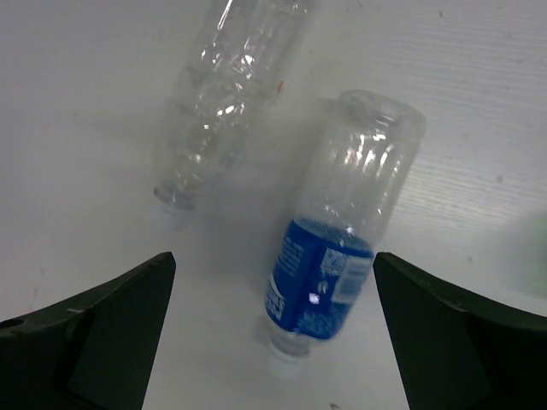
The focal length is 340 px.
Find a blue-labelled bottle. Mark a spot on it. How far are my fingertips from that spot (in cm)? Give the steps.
Where the fingertips would meet: pixel (273, 260), depth: about 14.9 cm
Blue-labelled bottle: pixel (365, 154), depth: about 26.5 cm
Forward = object depth - fingertip depth = 26.5 - 14.9 = 11.6 cm
Right of the fingertips: about 7.1 cm
Down from the fingertips: about -6.5 cm
Distance = sqrt(forward^2 + right^2 + down^2) = sqrt(11.6^2 + 7.1^2 + (-6.5)^2) = 15.1 cm
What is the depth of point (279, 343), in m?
0.291
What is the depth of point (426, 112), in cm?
25.5
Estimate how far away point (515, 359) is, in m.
0.061
